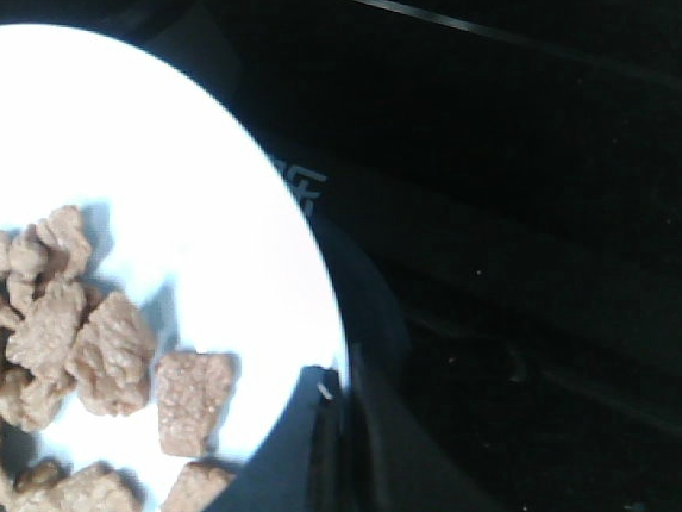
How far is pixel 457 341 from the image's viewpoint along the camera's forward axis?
0.181 m

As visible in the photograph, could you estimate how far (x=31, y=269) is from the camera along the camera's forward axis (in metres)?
0.160

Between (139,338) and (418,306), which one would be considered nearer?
(139,338)

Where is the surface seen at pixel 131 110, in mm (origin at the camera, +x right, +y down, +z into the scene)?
(-52, -36, 145)

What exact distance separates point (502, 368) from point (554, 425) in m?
0.021

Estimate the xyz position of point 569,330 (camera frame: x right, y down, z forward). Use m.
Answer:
(0.068, 0.022, 0.176)

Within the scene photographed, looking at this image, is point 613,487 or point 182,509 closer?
point 182,509

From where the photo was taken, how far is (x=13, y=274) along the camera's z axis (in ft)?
0.525

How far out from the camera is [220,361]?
15.1 cm

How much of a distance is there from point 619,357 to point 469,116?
87 mm

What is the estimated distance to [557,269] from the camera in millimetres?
180

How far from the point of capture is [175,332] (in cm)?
16.0

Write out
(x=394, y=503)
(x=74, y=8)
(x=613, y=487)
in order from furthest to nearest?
(x=74, y=8)
(x=613, y=487)
(x=394, y=503)

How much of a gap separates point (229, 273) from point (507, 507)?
0.103m

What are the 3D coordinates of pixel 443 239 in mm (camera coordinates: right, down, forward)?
(33, -5, 188)

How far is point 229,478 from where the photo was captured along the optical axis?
5.66 inches

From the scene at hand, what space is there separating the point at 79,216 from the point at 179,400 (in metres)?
0.060

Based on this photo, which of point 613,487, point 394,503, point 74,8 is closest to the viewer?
point 394,503

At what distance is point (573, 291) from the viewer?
178mm

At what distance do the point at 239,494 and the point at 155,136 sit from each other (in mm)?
102

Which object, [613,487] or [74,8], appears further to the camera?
[74,8]

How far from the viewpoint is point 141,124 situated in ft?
0.483

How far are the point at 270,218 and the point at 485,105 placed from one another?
0.095 m
